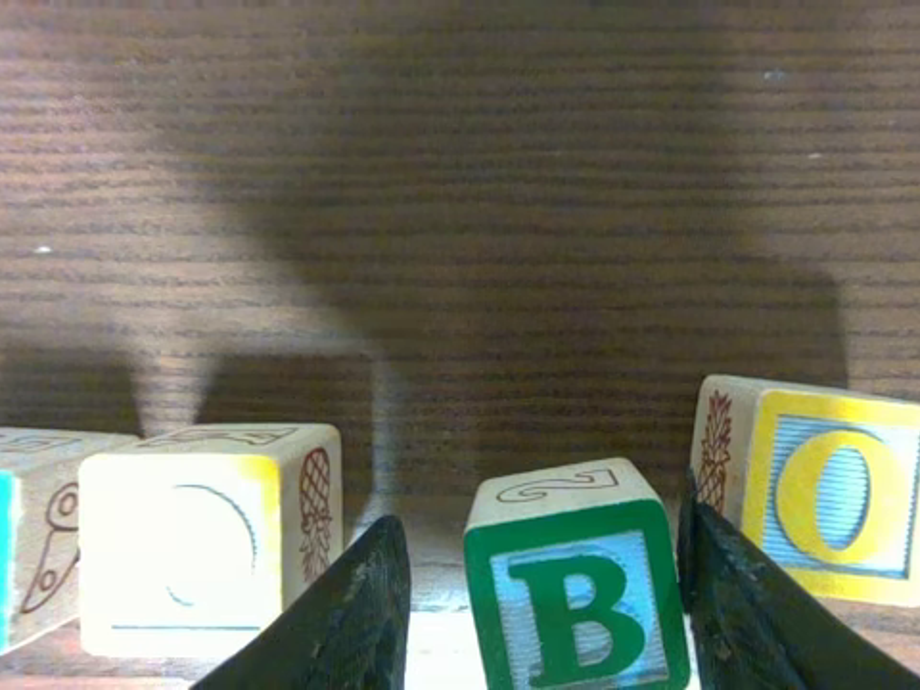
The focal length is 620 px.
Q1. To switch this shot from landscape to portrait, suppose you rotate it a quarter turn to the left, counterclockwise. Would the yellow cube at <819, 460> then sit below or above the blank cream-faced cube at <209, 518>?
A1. above

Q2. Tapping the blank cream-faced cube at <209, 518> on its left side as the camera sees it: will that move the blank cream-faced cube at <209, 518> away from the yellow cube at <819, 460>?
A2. no

